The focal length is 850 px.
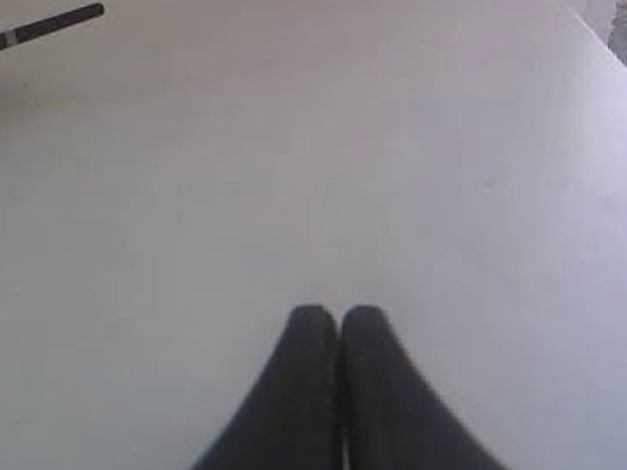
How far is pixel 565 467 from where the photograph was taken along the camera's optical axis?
12.54 inches

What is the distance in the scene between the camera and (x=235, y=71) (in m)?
0.561

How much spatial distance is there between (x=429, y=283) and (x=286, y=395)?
306 millimetres

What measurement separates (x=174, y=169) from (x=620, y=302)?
239 mm

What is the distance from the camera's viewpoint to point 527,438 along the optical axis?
32.8 cm

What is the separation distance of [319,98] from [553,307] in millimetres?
216

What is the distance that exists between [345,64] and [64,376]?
307 millimetres

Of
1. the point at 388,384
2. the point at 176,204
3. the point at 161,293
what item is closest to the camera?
the point at 388,384

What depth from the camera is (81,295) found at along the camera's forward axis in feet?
1.266

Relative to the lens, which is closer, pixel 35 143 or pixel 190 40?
pixel 35 143

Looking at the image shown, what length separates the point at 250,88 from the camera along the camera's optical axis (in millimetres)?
542

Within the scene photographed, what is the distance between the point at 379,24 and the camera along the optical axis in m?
0.625

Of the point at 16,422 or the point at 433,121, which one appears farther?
the point at 433,121

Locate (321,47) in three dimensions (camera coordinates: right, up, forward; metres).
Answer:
(0.005, 0.133, 0.591)

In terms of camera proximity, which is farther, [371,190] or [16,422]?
[371,190]

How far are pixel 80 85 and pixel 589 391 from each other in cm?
36.4

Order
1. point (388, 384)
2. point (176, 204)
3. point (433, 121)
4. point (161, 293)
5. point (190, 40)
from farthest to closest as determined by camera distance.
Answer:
point (190, 40) > point (433, 121) > point (176, 204) > point (161, 293) > point (388, 384)

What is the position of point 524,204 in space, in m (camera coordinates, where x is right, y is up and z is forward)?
(0.111, 0.016, 0.444)

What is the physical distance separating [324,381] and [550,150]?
415mm

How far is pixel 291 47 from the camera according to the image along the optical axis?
59.1cm

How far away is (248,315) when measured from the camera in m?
0.377

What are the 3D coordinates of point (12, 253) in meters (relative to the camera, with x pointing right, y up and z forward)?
(-0.143, -0.008, 0.409)

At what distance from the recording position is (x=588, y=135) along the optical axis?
499 millimetres
